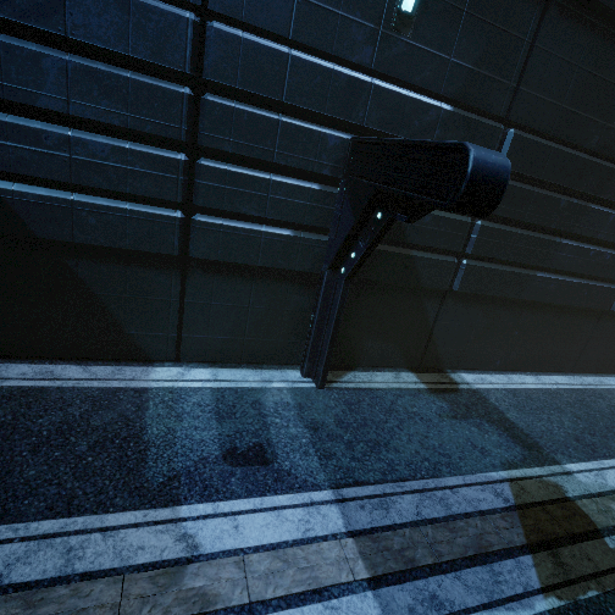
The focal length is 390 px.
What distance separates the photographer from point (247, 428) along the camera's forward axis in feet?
22.0

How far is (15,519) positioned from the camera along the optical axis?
4.54 meters

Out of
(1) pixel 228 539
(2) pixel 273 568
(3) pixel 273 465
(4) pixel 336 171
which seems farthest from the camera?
(4) pixel 336 171

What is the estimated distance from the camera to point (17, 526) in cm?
446

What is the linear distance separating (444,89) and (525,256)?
4409 mm

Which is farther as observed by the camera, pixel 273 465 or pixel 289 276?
pixel 289 276

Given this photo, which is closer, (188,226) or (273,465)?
(273,465)

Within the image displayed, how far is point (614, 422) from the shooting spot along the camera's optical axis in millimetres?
9449

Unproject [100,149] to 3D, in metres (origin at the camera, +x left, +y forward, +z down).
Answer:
(3.11, 6.38, -2.37)

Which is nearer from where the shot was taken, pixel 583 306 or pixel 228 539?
pixel 228 539

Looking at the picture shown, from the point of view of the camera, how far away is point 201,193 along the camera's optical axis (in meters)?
6.98

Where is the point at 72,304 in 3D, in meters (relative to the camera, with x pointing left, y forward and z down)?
(4.15, 7.31, -0.02)

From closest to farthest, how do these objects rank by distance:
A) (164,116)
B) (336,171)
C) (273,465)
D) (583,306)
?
(273,465), (164,116), (336,171), (583,306)

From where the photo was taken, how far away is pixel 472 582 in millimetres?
4626

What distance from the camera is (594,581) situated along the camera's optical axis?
491cm

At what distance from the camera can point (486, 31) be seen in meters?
7.40

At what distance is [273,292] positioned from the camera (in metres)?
8.24

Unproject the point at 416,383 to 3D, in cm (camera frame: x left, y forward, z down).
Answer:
(-274, 943, 192)

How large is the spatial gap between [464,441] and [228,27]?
8218 mm

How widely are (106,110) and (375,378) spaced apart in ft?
23.6

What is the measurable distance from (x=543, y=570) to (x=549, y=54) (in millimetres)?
9338

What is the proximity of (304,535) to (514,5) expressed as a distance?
9.69m

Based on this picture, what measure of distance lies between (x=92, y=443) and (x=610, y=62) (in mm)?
12305
